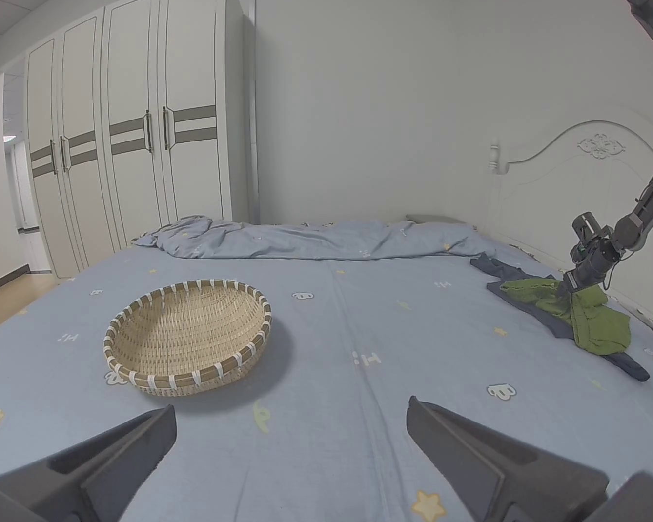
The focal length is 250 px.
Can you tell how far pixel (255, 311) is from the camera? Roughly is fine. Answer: 0.44 meters
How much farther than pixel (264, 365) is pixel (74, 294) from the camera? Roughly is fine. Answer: 0.15 meters
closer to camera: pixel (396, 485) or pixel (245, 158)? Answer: pixel (396, 485)
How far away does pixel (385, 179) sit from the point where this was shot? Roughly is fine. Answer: 1.90 meters
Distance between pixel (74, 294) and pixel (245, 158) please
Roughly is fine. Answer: 1.43 meters
